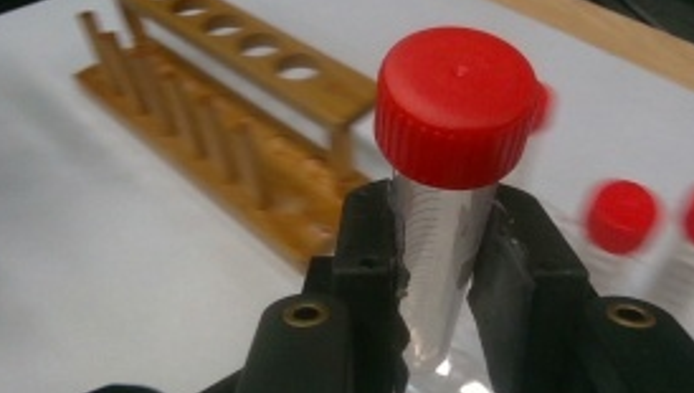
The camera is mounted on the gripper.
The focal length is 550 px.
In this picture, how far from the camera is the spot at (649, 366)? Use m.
0.059 m

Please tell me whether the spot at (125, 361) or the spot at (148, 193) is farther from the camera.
the spot at (148, 193)

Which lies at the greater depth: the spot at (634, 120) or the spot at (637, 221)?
the spot at (634, 120)

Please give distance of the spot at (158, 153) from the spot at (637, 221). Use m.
0.299 m

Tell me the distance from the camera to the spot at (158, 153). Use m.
0.365 m

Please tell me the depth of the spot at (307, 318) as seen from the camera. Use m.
0.072 m

